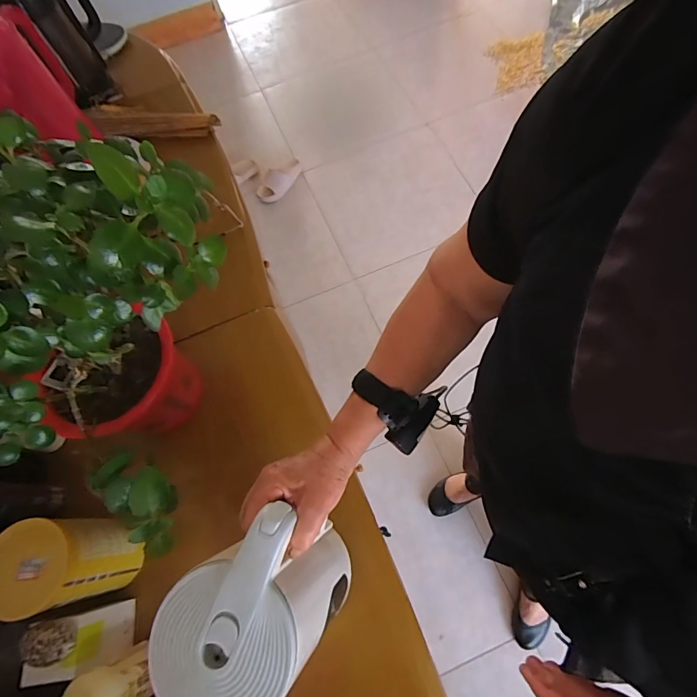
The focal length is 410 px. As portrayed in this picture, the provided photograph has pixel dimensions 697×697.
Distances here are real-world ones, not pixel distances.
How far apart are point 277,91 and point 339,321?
1.20 m

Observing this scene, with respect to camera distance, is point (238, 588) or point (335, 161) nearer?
point (238, 588)

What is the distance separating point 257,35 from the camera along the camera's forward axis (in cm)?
207.7

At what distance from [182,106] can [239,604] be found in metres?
1.15

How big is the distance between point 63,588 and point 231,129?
5.636 ft

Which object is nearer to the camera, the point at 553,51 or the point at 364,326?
the point at 364,326

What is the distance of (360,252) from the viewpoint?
1.54 meters

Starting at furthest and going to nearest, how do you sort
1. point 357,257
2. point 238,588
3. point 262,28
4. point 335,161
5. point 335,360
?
point 262,28 > point 335,161 > point 357,257 > point 335,360 > point 238,588

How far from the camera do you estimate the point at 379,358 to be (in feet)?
1.35

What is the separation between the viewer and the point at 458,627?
3.503ft

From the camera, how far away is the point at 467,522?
1164 mm

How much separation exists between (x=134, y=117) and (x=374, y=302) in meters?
0.86

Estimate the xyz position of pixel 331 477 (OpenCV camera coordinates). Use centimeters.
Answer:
(-1.6, 12.4, 39.3)

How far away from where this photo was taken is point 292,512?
37.4 centimetres

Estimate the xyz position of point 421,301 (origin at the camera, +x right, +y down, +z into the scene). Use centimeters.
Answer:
(7.0, -4.5, 38.6)

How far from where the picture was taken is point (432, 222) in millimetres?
1556

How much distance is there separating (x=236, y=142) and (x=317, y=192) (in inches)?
14.97

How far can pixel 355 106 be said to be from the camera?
1.79 metres

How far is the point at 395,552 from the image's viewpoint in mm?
1143

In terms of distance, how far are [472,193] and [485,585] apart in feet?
4.41

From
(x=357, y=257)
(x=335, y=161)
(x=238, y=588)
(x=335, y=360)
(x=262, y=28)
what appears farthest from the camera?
(x=262, y=28)

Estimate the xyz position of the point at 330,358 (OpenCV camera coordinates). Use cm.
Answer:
(-5.9, 3.4, 136.8)

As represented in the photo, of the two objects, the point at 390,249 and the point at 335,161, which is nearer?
the point at 390,249
